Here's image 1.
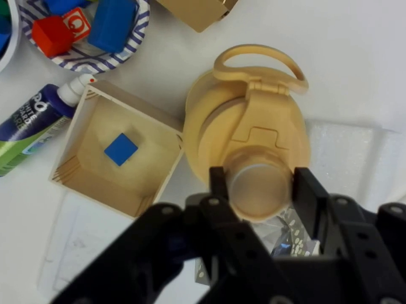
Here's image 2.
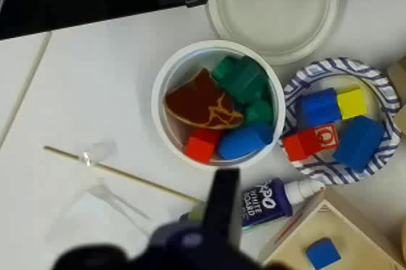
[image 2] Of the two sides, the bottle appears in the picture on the right.
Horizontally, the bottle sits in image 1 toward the left.
